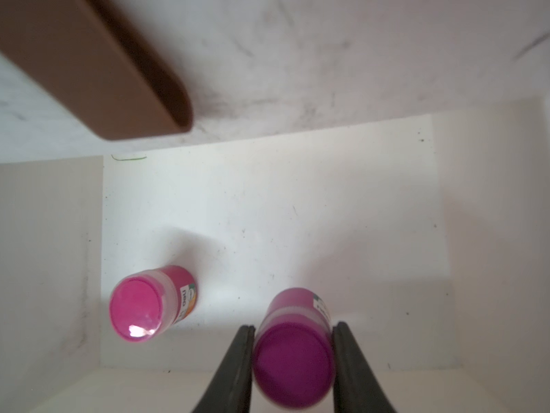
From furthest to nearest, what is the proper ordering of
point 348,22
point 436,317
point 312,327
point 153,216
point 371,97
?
point 153,216 → point 436,317 → point 312,327 → point 371,97 → point 348,22

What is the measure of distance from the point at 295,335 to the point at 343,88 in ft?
0.26

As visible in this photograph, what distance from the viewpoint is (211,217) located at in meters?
0.16

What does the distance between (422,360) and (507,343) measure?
49 millimetres

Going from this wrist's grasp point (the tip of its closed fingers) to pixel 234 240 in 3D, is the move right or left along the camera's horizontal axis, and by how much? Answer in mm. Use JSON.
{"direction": "left", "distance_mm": 32}

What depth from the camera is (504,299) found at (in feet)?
0.30

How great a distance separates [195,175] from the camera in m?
0.16

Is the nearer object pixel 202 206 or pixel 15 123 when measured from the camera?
pixel 15 123

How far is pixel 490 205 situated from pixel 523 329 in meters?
0.05

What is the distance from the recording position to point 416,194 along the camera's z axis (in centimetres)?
13.5

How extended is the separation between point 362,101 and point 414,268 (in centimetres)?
10.7

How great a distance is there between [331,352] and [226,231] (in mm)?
95

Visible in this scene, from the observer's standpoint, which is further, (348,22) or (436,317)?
(436,317)

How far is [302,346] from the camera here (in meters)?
0.08

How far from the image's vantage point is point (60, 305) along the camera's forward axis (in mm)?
144

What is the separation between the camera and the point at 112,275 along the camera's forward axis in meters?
0.17

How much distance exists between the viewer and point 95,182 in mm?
169

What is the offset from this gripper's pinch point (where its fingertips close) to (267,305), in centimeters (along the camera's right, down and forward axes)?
(-1.0, 0.7, 5.1)

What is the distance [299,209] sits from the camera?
147 millimetres

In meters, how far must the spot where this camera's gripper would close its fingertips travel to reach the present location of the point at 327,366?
0.02

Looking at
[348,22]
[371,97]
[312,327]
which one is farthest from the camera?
[312,327]

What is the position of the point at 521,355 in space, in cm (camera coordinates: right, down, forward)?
(9.8, 5.5, 8.6)

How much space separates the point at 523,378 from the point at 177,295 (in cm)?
16.3

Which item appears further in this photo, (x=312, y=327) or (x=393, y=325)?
(x=393, y=325)

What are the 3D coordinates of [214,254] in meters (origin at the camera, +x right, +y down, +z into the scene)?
(-0.039, 0.029, 0.155)

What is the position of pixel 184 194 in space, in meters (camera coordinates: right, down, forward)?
(-0.062, -0.008, 0.162)

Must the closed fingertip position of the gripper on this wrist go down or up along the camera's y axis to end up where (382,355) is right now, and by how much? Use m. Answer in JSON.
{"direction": "down", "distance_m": 0.030}
